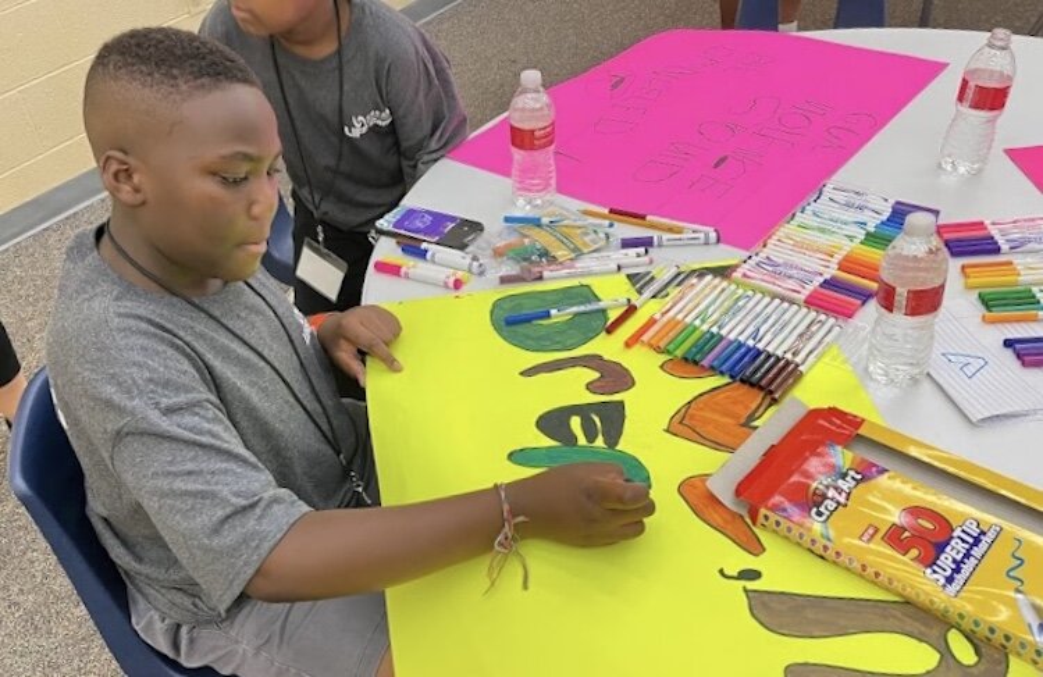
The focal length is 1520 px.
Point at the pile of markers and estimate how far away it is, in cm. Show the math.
Pixel: (740, 332)
Edges: (637, 302), (826, 346)
Size in the image = sqrt((826 - 637)**2 + (346 - 302)**2) = 194 px
Physical size ~ 20.2 cm
Distance from the camera = focal length * physical size / size in the image = 1520 * 20.2 / 194 = 158.3 cm
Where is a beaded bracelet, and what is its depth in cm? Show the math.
Pixel: (506, 542)
Edges: (490, 590), (502, 483)
Size in the image = sqrt((502 - 490)**2 + (590 - 483)**2) = 108 px
Physical size ~ 9.7 cm
Distance from the camera = focal length * physical size / size in the image = 1520 * 9.7 / 108 = 136.5 cm
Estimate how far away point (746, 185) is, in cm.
184.8
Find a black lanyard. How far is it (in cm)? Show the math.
Pixel: (266, 360)
Edges: (107, 221), (369, 499)
Size in the image = sqrt((369 - 107)**2 + (499 - 221)**2) = 382 px
Physical size ~ 40.5 cm
Distance from the camera = focal length * physical size / size in the image = 1520 * 40.5 / 382 = 161.2 cm
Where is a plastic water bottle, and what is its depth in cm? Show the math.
Pixel: (908, 302)
Edges: (893, 384), (925, 211)
Size in the image = sqrt((925 - 893)**2 + (384 - 211)**2) = 176 px
Physical size ~ 17.6 cm
Distance from the camera = focal length * physical size / size in the image = 1520 * 17.6 / 176 = 152.0 cm
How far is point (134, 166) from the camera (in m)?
1.373
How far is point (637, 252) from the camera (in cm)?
171.9
